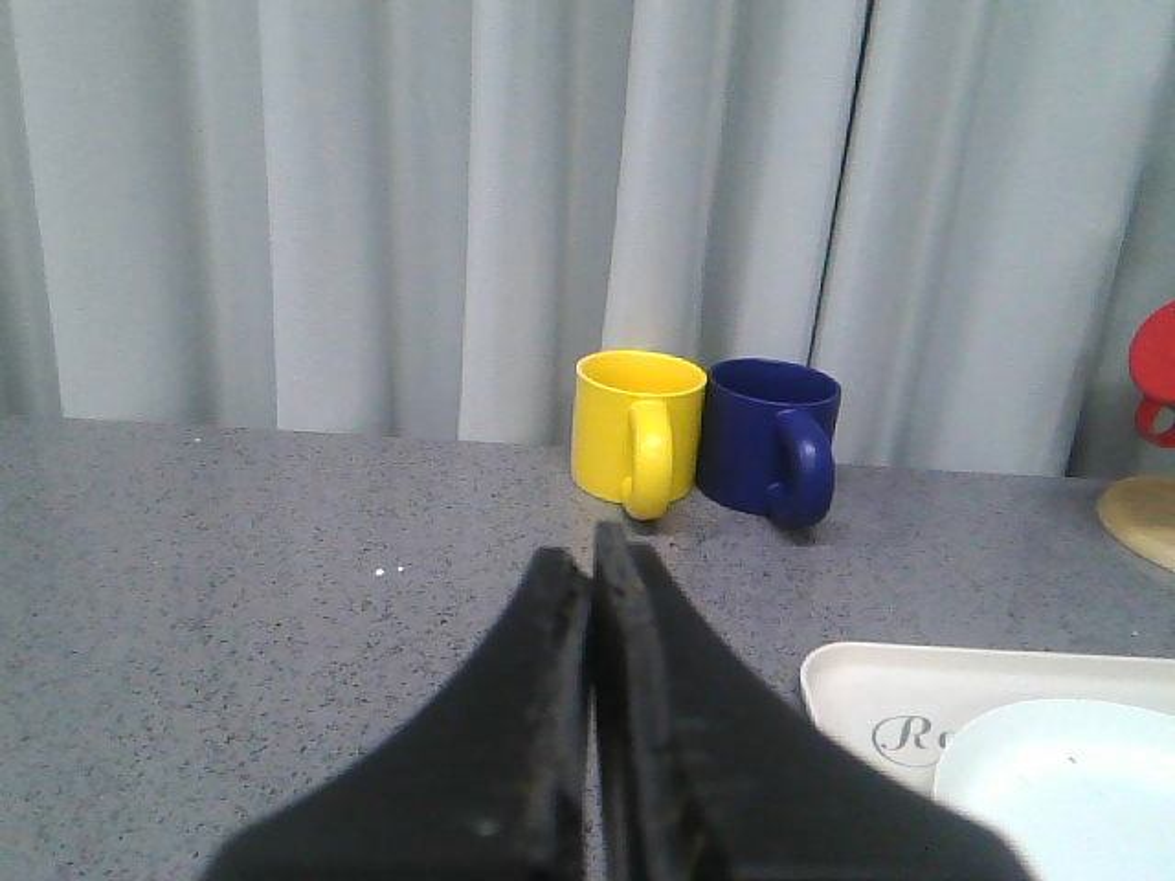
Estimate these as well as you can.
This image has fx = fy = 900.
Which side of the image would the tray at (891, 702) move toward on its way to the yellow mug at (637, 399), the left or the right?
Left
The spot occupied by the dark blue mug at (768, 413) is where the yellow mug at (637, 399) needs to end up; what move in the camera's left/right, up/down and forward/back directions gets it there? Roughly is fine.
Right by 3 inches; down by 0 inches; back by 0 inches
which way does the yellow mug at (637, 399) move in the image to get to the tray at (891, 702), up or down?
Down
Is the yellow mug at (637, 399) wider than a width of 1 inch? Reply YES or NO.
YES
